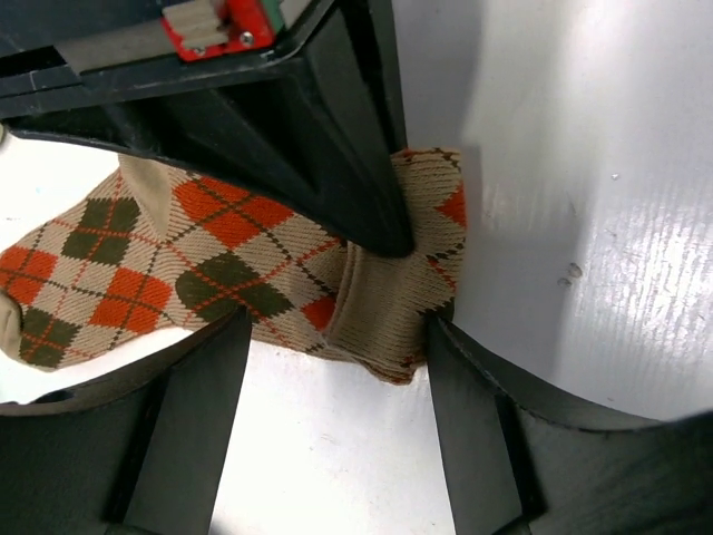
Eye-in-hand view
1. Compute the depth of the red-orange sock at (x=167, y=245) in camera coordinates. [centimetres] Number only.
19.0
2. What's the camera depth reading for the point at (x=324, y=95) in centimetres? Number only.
8.5
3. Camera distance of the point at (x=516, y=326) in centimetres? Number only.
14.9
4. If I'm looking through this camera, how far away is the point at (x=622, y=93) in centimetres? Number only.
12.5
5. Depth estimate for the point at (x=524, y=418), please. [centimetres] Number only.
6.7
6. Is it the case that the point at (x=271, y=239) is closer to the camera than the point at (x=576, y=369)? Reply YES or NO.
NO.
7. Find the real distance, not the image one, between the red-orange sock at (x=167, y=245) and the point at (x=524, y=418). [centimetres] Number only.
16.7
